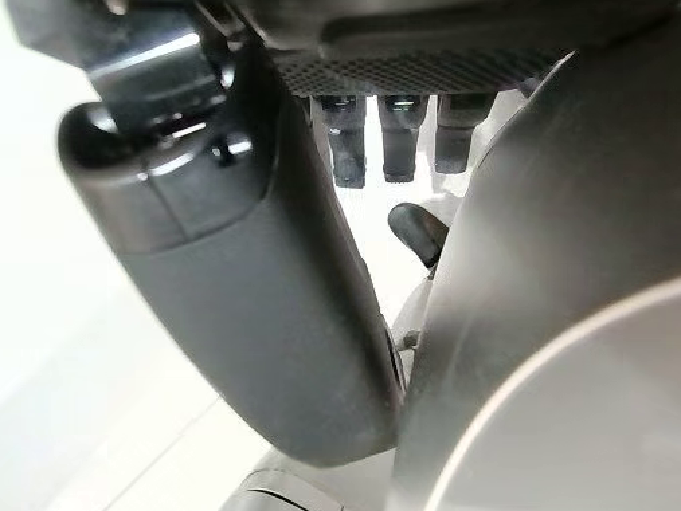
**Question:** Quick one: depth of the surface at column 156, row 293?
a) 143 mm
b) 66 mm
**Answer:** b) 66 mm

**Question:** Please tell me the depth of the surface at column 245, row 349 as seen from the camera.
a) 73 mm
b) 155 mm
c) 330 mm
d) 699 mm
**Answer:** a) 73 mm

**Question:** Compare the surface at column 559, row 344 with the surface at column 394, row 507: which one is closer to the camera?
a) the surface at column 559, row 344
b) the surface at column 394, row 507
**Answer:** a) the surface at column 559, row 344

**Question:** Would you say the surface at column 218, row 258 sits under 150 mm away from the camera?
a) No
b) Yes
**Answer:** b) Yes

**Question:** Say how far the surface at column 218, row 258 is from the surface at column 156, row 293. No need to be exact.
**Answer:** 13 mm

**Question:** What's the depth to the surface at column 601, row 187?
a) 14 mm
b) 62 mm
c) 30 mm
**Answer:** b) 62 mm

